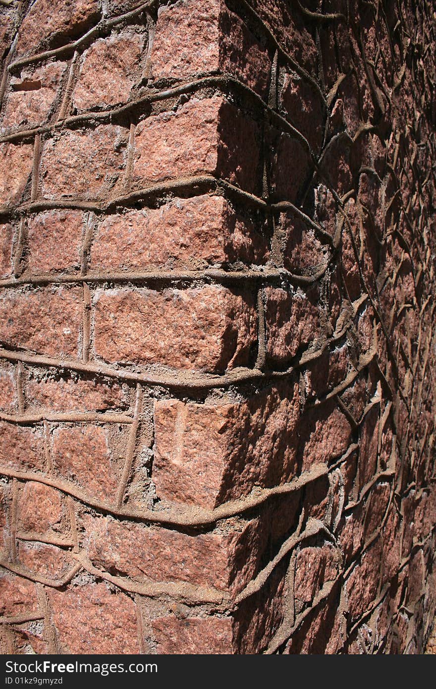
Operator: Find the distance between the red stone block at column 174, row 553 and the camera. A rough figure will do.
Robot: 1.5m.
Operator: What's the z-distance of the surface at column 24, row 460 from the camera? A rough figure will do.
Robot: 1.8m.
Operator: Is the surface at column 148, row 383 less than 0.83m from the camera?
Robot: No.
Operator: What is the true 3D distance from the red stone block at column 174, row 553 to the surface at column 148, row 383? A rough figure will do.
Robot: 0.4m.
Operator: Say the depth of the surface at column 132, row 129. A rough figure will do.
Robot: 1.6m.
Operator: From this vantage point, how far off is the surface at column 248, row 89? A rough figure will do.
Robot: 1.5m.
